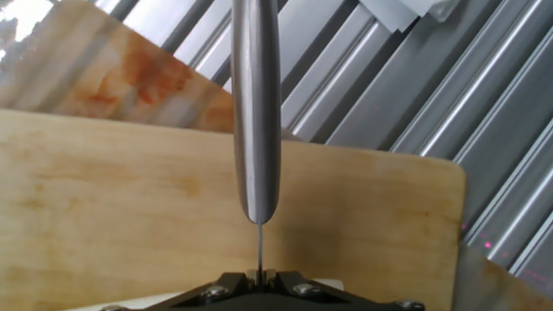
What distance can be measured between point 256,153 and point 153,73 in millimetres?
185

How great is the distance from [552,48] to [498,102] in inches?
2.12

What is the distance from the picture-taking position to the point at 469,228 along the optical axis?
32.2 cm

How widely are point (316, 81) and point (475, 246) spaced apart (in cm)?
15.7

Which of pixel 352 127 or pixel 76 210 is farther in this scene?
pixel 352 127

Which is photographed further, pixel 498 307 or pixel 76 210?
pixel 498 307

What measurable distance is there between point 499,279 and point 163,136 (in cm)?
24.6

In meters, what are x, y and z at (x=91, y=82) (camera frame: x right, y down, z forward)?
(-0.124, -0.049, 0.309)

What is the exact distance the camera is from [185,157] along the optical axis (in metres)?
0.293

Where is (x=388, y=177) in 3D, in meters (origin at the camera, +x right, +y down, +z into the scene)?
(0.072, 0.014, 0.299)

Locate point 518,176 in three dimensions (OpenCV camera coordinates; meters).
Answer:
(0.167, 0.014, 0.323)

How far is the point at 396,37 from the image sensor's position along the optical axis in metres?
0.318

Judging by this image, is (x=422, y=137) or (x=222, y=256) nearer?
(x=222, y=256)

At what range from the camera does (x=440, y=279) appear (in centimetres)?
30.1

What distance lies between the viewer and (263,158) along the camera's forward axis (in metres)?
0.152

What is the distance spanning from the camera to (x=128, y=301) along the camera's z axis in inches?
11.33

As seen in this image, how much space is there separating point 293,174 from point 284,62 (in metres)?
0.078

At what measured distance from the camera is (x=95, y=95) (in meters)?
0.309

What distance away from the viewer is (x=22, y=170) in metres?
0.289

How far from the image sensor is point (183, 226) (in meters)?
0.293

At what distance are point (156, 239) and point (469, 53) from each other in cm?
24.4
